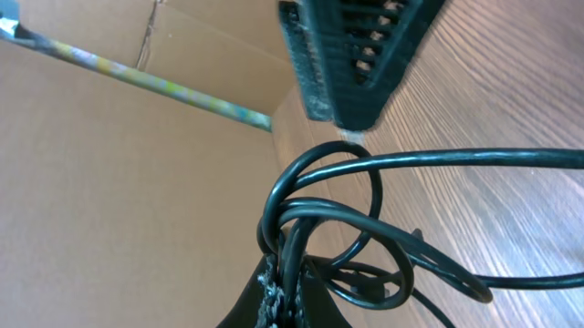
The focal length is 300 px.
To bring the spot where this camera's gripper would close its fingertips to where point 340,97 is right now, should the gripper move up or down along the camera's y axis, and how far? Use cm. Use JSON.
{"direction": "up", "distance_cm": 5.6}

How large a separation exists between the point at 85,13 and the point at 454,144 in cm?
85.4

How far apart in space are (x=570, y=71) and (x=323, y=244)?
0.518m

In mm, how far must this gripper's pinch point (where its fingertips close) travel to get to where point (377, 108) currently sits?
61

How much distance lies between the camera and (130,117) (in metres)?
0.730

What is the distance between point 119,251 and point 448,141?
60.6 centimetres

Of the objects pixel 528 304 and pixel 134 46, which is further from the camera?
pixel 134 46

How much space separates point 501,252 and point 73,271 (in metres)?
0.646

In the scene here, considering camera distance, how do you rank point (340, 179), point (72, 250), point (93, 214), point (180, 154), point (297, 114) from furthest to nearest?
point (297, 114) → point (180, 154) → point (340, 179) → point (93, 214) → point (72, 250)

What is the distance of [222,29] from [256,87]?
0.215 m

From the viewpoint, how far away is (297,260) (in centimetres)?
8.6

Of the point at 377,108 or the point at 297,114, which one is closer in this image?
the point at 377,108

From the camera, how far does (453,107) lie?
49.1 centimetres

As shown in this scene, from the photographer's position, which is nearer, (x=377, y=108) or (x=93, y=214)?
(x=377, y=108)

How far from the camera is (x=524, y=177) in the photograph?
388 mm

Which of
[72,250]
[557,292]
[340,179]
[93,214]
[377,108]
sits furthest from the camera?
[340,179]

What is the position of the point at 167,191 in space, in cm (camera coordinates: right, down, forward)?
(-28.1, 6.1, 66.3)

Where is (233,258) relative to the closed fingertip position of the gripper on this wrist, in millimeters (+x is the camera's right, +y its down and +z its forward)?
(-131, 174, 561)

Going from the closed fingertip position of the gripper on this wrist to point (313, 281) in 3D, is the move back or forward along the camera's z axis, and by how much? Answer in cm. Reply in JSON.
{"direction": "back", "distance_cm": 2.1}

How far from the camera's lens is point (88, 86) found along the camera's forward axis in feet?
2.346

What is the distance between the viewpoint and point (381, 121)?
0.617m

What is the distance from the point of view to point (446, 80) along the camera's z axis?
0.512 metres

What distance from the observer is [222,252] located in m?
0.649

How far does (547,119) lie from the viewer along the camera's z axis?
0.380m

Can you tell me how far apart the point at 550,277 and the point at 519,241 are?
0.172 feet

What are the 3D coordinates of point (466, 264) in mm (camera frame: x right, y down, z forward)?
(250, 144, 423)

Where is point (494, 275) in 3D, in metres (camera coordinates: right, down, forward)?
(0.268, 0.149, 0.392)
